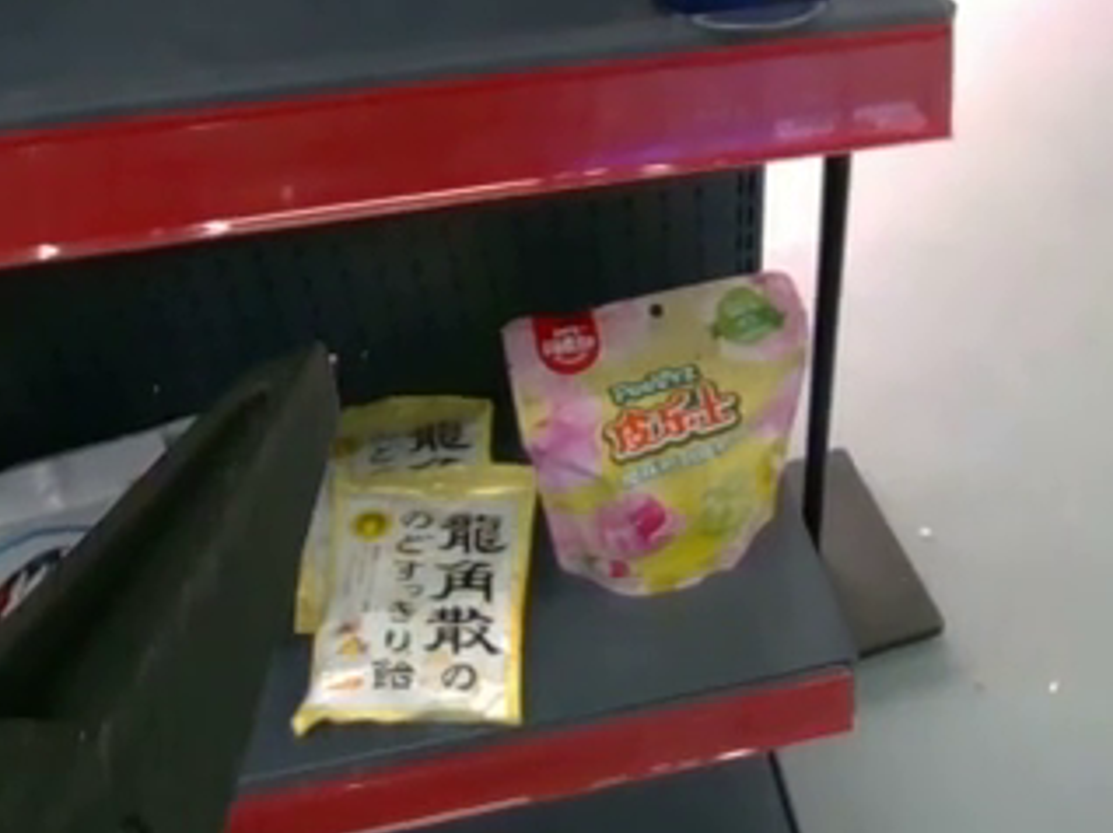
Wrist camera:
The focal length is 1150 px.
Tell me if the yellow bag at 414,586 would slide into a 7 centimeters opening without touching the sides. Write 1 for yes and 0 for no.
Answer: 0
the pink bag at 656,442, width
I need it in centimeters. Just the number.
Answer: 16.0
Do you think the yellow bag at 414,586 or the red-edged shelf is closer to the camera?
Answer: red-edged shelf
